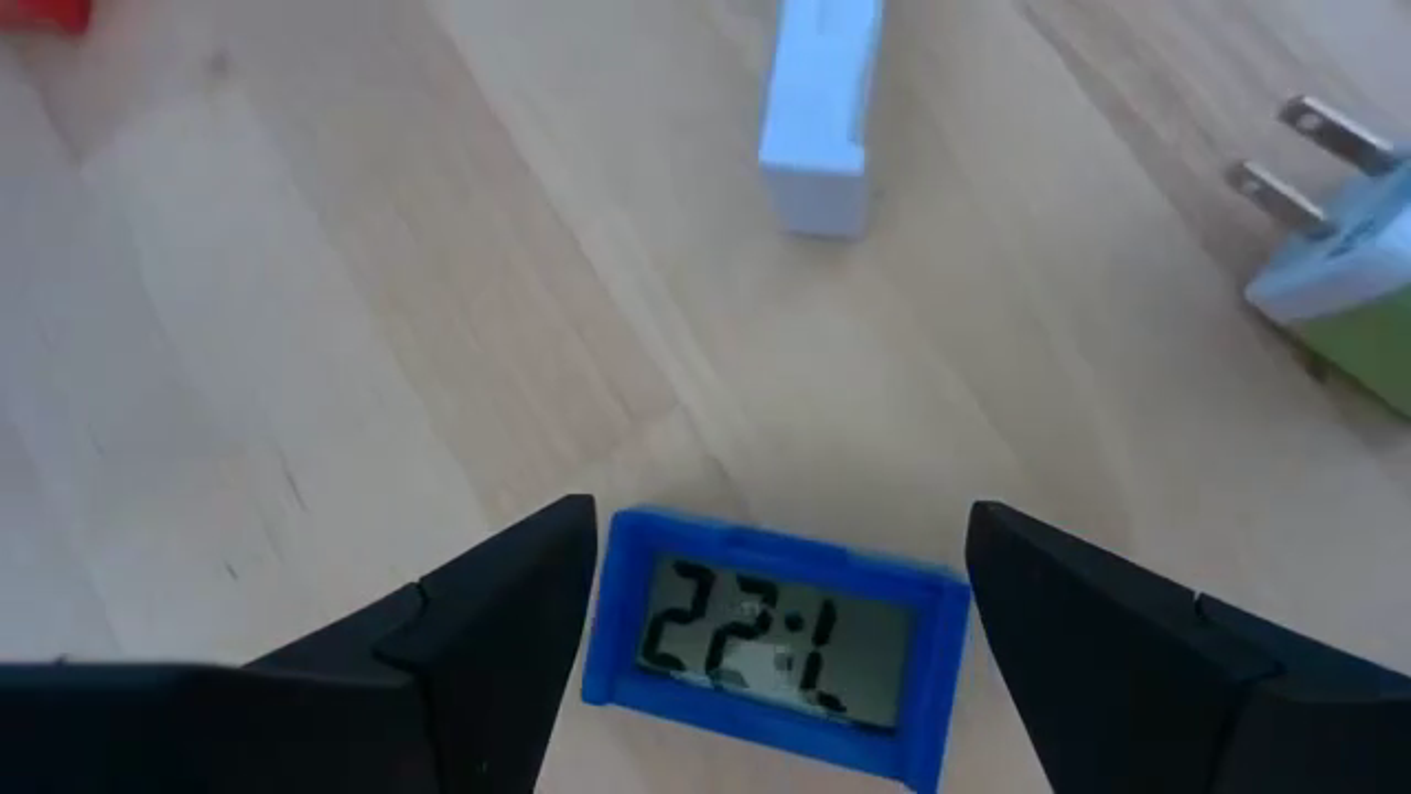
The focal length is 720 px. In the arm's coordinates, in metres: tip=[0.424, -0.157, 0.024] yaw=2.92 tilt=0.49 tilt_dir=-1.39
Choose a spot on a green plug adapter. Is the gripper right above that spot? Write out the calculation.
Green plug adapter: at (1345, 243)
Spot straight below the gripper: (795, 518)
Gap right in the picture ≈ 0.083 m
Gap up in the picture ≈ 0.041 m
Picture right, in the arm's axes = (cos(yaw), sin(yaw)) = (cos(2.92), sin(2.92)) = (-0.976, 0.220)
Picture up, in the arm's axes = (-sin(yaw), cos(yaw)) = (-0.220, -0.976)
Move = gap right · picture right + gap up · picture up = 0.083 · (-0.976, 0.220) + 0.041 · (-0.220, -0.976) = (-0.090, -0.022) m
New position = tip + move = (0.424, -0.157) + (-0.090, -0.022) = (0.334, -0.179) m
Length of the move = √((-0.090)² + (-0.022)²) = 0.093 m
Lined up (within 0.02 m)? 0.093 ≥ 0.02, so no
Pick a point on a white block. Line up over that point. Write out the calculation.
White block: at (821, 122)
Spot straight below the gripper: (795, 518)
Gap right in the picture ≈ 0.009 m
Gap up in the picture ≈ 0.061 m
Picture right, in the arm's axes = (cos(yaw), sin(yaw)) = (cos(2.92), sin(2.92)) = (-0.976, 0.220)
Picture up, in the arm's axes = (-sin(yaw), cos(yaw)) = (-0.220, -0.976)
Move = gap right · picture right + gap up · picture up = 0.009 · (-0.976, 0.220) + 0.061 · (-0.220, -0.976) = (-0.022, -0.058) m
New position = tip + move = (0.424, -0.157) + (-0.022, -0.058) = (0.402, -0.215) m
Length of the move = √((-0.022)² + (-0.058)²) = 0.062 m
Lined up before moving (within 0.02 m)? 0.062 ≥ 0.02, so no
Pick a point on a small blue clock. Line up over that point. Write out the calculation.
Small blue clock: at (770, 640)
Spot straight below the gripper: (795, 518)
Gap right in the picture ≈ -0.003 m
Gap up in the picture ≈ -0.021 m
Picture right, in the arm's axes = (cos(yaw), sin(yaw)) = (cos(2.92), sin(2.92)) = (-0.976, 0.220)
Picture up, in the arm's axes = (-sin(yaw), cos(yaw)) = (-0.220, -0.976)
Move = gap right · picture right + gap up · picture up = -0.003 · (-0.976, 0.220) + (-0.021) · (-0.220, -0.976) = (0.008, 0.020) m
New position = tip + move = (0.424, -0.157) + (0.008, 0.020) = (0.432, -0.137) m
Length of the move = √(0.008² + 0.020²) = 0.022 m
Lined up before moving (within 0.02 m)? 0.022 ≥ 0.02, so no
